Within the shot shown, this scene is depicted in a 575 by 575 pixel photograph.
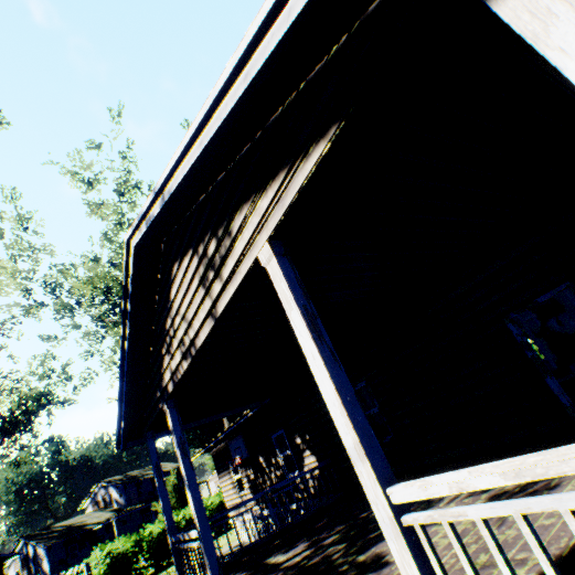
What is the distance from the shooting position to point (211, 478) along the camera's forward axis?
2728 inches

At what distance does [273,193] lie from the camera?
3451 millimetres

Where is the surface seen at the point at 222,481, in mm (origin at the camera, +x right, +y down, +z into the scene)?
(-3377, 10116, 17891)

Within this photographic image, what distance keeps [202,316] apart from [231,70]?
328 centimetres

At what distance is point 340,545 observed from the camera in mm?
5713

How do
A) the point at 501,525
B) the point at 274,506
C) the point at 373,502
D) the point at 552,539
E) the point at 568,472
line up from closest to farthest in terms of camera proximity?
the point at 568,472, the point at 373,502, the point at 552,539, the point at 501,525, the point at 274,506

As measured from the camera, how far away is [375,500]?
8.74 feet

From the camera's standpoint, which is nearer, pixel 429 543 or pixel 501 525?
pixel 429 543

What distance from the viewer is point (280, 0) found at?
87.5 inches

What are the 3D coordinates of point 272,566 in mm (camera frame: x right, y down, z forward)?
(-284, 5134, 6253)

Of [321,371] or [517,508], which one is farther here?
[321,371]

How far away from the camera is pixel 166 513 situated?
8.06 meters

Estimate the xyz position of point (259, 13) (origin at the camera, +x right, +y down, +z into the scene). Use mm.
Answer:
(-177, -1752, 2354)

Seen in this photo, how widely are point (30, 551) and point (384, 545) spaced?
54827 mm

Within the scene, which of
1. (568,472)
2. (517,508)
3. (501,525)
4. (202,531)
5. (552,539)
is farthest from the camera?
(202,531)

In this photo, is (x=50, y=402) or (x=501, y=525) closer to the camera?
(x=501, y=525)

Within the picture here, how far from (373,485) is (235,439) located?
14.0m

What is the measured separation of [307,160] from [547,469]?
2.62 m

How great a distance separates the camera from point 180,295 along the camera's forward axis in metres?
5.82

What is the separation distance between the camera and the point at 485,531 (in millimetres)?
2061

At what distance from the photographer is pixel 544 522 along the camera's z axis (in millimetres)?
3528

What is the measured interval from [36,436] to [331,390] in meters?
59.3

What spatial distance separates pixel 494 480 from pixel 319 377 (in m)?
1.48
